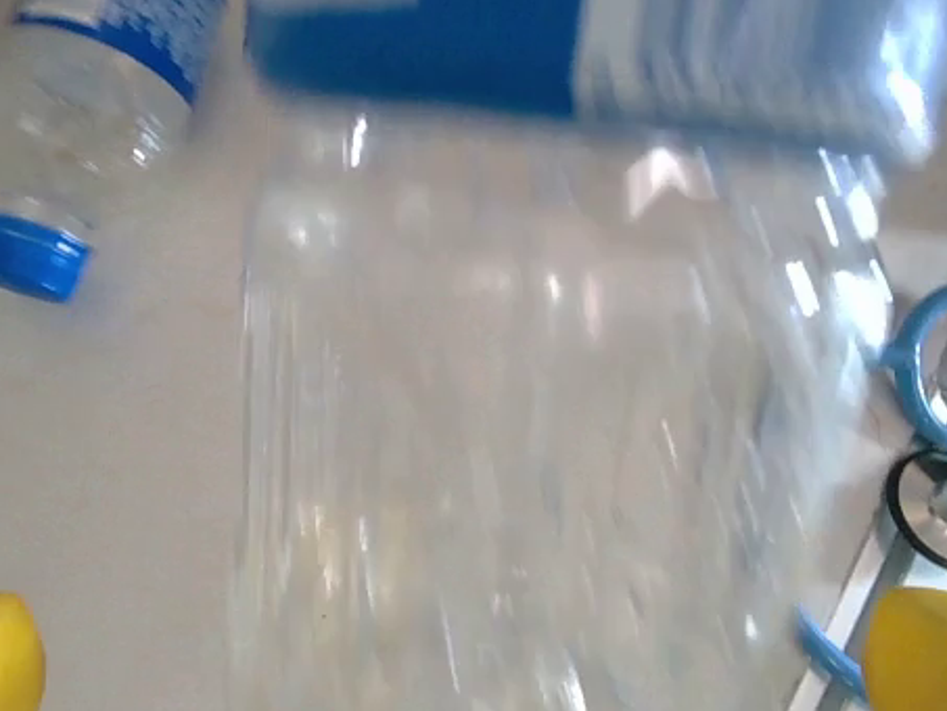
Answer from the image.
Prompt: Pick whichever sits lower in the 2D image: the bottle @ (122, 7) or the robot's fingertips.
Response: In the 2D image, the robot's fingertips appear lower than the bottle @ (122, 7).

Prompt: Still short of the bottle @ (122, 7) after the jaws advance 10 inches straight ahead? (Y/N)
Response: N.

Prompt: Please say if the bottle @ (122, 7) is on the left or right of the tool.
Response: Should be left.

